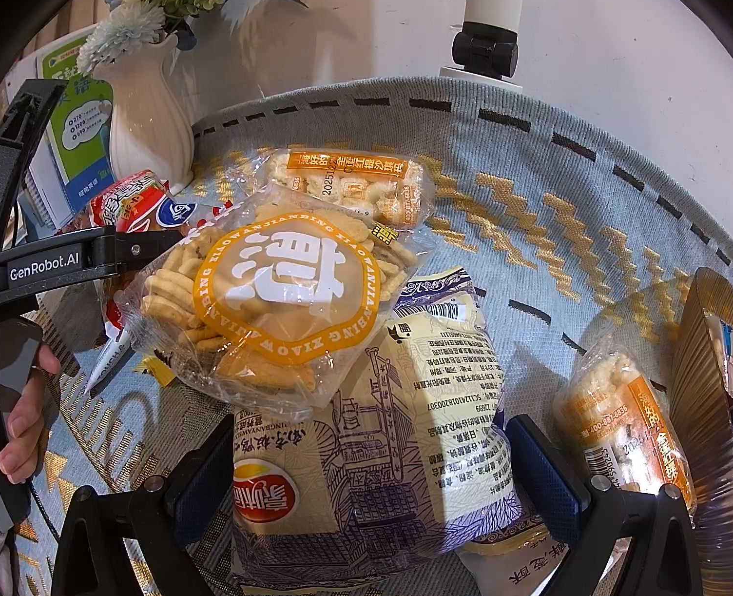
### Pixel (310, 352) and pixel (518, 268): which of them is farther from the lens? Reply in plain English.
I'd go with pixel (518, 268).

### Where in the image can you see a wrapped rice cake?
(351, 186)

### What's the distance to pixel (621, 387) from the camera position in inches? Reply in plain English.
3 inches, roughly.

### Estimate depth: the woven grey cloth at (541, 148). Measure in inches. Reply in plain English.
It's about 5 inches away.

